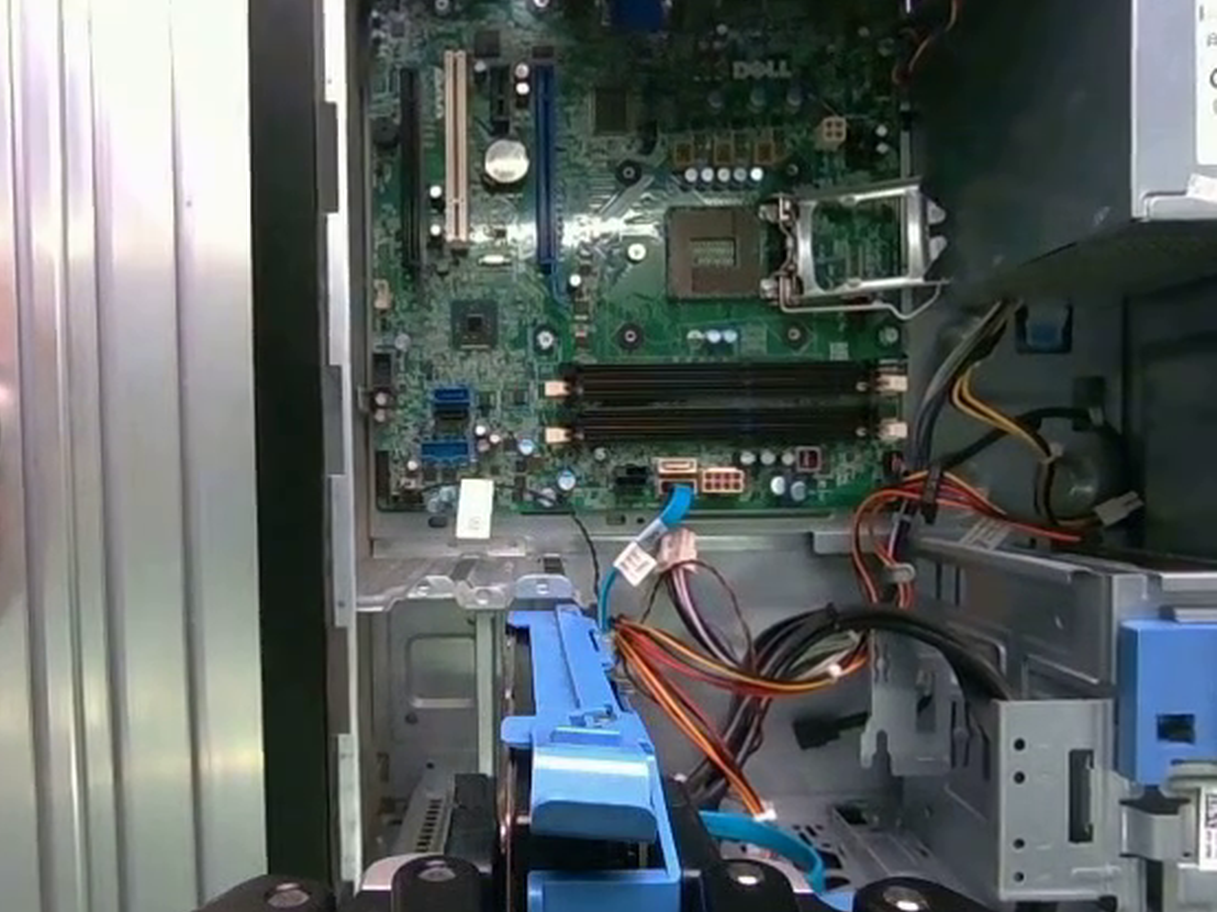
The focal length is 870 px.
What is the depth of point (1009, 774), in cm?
25.6
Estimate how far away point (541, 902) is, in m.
0.12
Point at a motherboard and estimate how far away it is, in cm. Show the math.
Position in the image: (589, 339)
Edges: (634, 508), (637, 4)
Size in pixels = √((637 - 634)² + (508 - 4)²) = 504 px
Real size ≈ 22.7 cm
Depth = focal length × real size / size in pixels = 870 × 22.7 / 504 = 39.2 cm
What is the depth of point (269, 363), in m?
0.25
